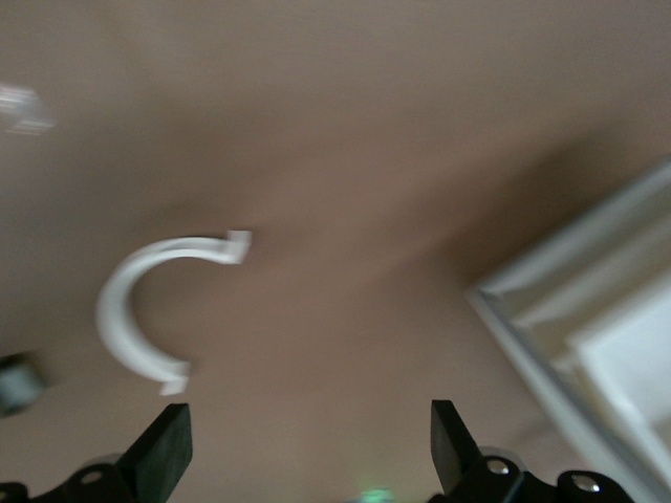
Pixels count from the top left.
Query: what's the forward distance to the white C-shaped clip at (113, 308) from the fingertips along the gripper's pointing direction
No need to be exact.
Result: 9 in
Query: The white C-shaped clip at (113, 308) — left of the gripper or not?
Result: yes
